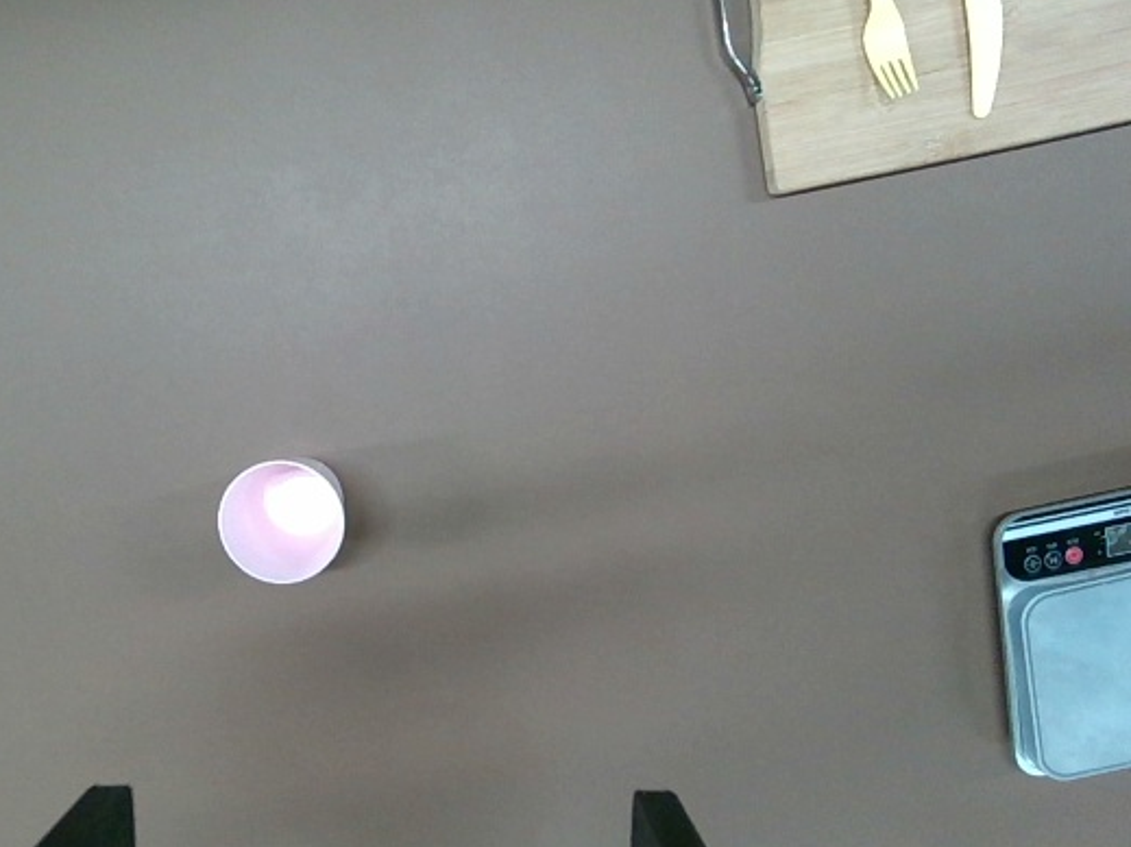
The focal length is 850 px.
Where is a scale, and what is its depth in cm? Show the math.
Location: (1060, 551)
Opposite edges: (1062, 504), (1062, 778)
Span in pixels = 778 - 504 = 274 px
Real span ~ 19.9 cm
Distance = focal length * real span / span in pixels = 850 * 19.9 / 274 = 61.7 cm
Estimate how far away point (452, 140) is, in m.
0.552
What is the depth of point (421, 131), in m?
0.551
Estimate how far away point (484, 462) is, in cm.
59.0
